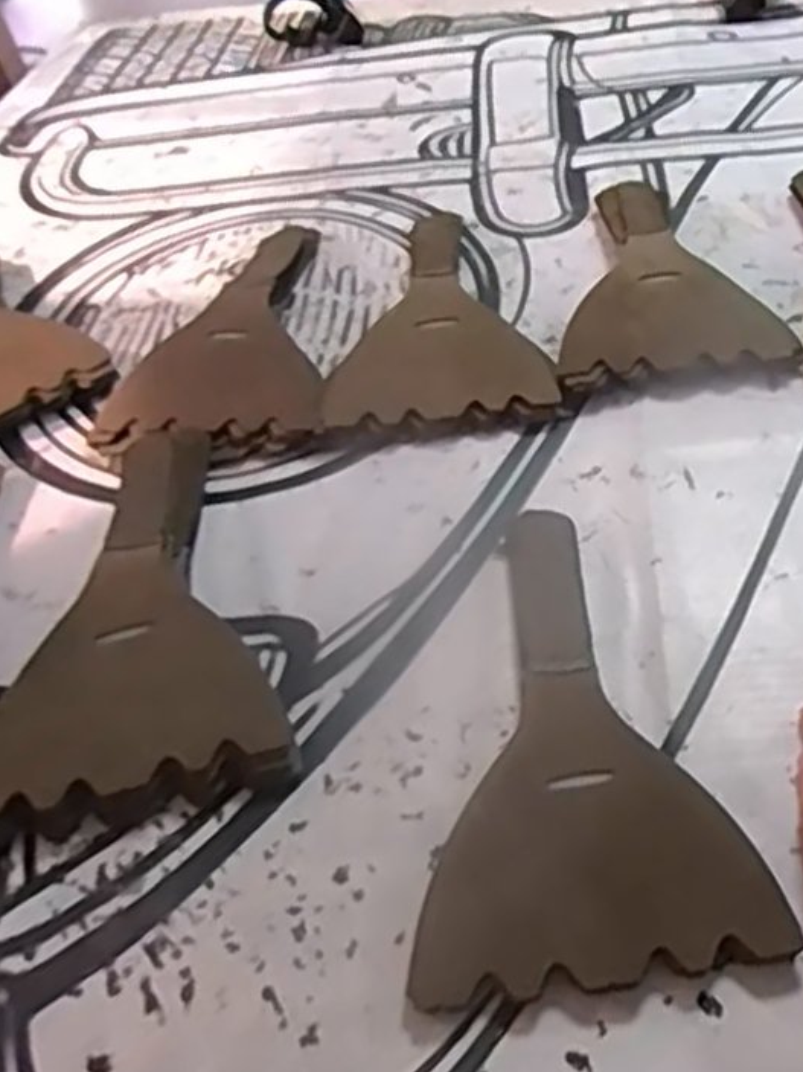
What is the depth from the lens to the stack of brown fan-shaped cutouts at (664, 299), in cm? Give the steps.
Edge pixels: (559, 346), (801, 348)
Actual size parallel to the image plane ≈ 17.7 cm
Apparent size = sqrt((801 - 559)^2 + (348 - 346)^2) = 242 px
Focal length ≈ 970 px
Depth = focal length * actual size / apparent size = 970 * 17.7 / 242 = 70.9 cm
